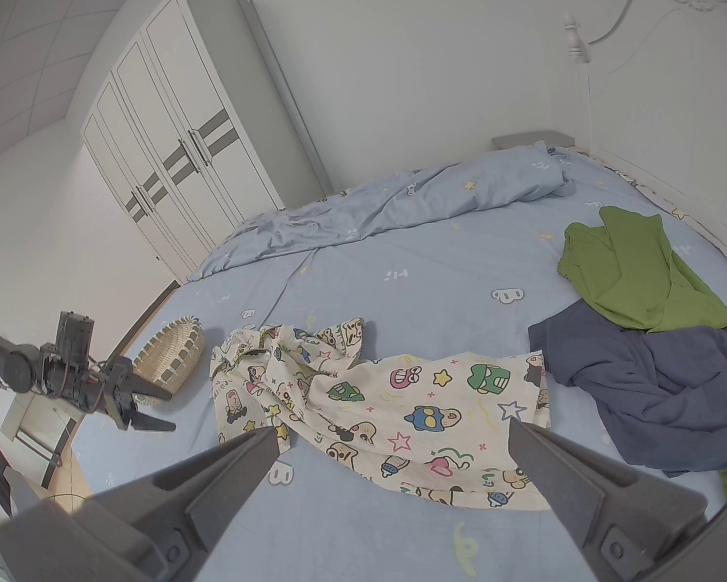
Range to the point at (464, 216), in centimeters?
62 centimeters
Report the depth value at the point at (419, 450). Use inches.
9 inches
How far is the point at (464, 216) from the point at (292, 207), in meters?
1.11 meters
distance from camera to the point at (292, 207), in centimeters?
143 centimeters
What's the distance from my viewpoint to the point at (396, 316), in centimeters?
43 centimeters
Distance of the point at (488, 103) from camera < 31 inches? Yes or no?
no
